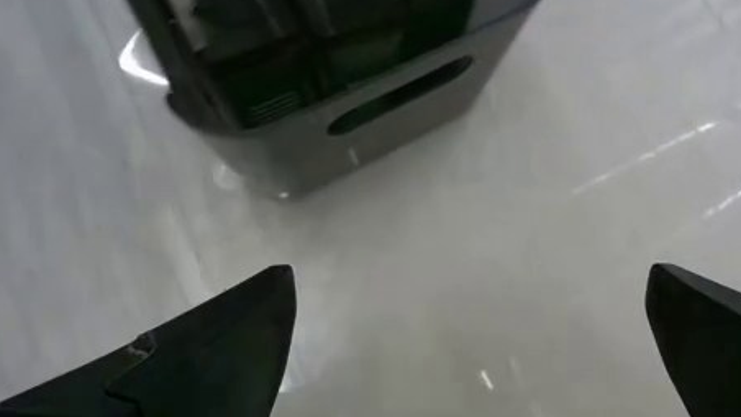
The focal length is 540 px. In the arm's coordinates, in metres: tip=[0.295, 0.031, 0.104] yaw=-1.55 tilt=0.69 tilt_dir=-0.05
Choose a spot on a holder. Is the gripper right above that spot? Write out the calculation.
Holder: pixel (322, 25)
Going straight down, the gripper lands at: (442, 340)
Error right in the picture ~ -0.043 m
Error up in the picture ~ 0.086 m
Picture right, in the arm's axes = (cos(yaw), sin(yaw)) = (cos(-1.55), sin(-1.55)) = (0.021, -1.000)
Picture up, in the arm's axes = (-sin(yaw), cos(yaw)) = (1.000, 0.021)
Move = error right * picture right + error up * picture up = -0.043 * (0.021, -1.000) + 0.086 * (1.000, 0.021) = (0.085, 0.045) m
New position = tip + move = (0.295, 0.031) + (0.085, 0.045) = (0.380, 0.076) m
Length of the move = sqrt(0.085**2 + 0.045**2) = 0.096 m
Lined up (within 0.02 m)? 0.096 >= 0.02, so no
